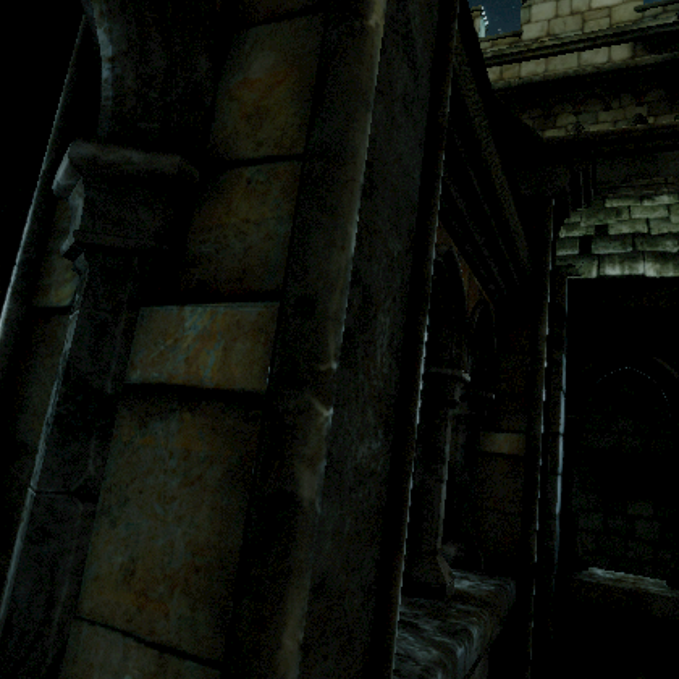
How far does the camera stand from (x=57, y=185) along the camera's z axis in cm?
114

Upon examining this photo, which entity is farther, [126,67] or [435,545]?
[435,545]

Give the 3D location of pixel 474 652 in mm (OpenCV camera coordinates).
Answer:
(627, 1440, 2320)

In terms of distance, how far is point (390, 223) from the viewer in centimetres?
110

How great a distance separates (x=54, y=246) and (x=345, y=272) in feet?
2.45

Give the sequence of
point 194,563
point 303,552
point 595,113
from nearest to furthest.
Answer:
point 303,552 < point 194,563 < point 595,113

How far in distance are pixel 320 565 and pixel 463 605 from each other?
2.19 m

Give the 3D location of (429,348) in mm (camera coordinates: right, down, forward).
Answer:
(541, 55, 3029)

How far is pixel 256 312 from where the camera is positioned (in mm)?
918

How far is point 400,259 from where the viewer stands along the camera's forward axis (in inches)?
45.5

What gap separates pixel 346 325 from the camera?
933 mm

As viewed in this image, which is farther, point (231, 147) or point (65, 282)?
point (65, 282)

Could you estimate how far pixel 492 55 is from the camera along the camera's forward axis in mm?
10039

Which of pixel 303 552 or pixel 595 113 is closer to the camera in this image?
pixel 303 552

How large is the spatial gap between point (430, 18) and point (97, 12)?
76 centimetres

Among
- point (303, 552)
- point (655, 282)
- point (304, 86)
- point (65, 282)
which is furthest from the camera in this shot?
point (655, 282)

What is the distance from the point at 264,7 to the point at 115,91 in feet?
1.15

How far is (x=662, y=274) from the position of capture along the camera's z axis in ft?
12.9

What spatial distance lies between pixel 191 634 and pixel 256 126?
90cm

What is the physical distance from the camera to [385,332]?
1092mm

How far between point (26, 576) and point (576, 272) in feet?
14.1

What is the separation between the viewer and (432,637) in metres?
2.16

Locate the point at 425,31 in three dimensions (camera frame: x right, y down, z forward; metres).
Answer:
(0.22, -0.76, 1.28)
